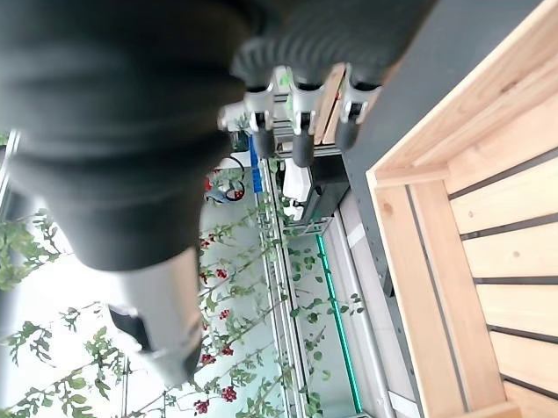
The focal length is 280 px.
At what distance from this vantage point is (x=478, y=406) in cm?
34.6

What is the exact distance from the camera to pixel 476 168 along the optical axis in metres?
0.366

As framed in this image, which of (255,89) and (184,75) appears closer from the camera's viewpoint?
(184,75)

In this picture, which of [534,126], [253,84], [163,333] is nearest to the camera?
[163,333]

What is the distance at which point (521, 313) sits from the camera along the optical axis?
1.073 feet

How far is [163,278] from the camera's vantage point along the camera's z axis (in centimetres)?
6.5

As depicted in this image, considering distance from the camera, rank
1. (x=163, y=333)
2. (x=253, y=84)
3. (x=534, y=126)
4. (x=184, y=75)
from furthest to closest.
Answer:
1. (x=534, y=126)
2. (x=253, y=84)
3. (x=163, y=333)
4. (x=184, y=75)

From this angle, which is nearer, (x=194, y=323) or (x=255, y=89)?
(x=194, y=323)

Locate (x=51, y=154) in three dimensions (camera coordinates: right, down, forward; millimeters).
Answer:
(-41, -10, 49)

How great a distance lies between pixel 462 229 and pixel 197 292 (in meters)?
0.424

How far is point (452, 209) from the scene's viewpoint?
0.413 meters

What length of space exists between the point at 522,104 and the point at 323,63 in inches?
11.71

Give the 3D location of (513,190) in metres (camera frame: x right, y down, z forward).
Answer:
(0.257, -0.019, 0.320)

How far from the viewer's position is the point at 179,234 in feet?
0.209

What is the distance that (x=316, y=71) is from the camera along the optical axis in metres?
0.093

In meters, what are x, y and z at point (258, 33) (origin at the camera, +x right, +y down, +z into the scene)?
(-0.005, -0.042, 0.069)

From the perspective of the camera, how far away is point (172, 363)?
7.7 cm

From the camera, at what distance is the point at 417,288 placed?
38.2 cm

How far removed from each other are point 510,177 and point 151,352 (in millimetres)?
391

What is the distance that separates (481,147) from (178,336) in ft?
1.340

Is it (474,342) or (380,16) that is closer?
(380,16)

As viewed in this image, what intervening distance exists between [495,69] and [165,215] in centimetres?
27.6

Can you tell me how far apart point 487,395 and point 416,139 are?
33.3 cm
